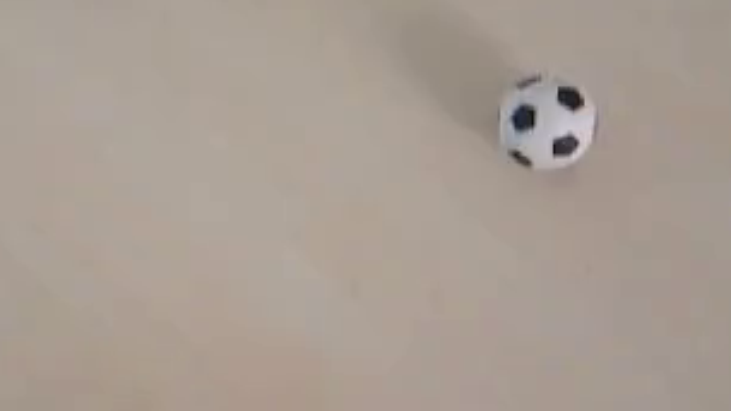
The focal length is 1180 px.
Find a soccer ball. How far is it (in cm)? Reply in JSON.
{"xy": [547, 123], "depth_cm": 44.2}
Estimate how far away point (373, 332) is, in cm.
44.1
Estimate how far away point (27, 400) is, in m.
0.461
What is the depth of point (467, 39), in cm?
49.0
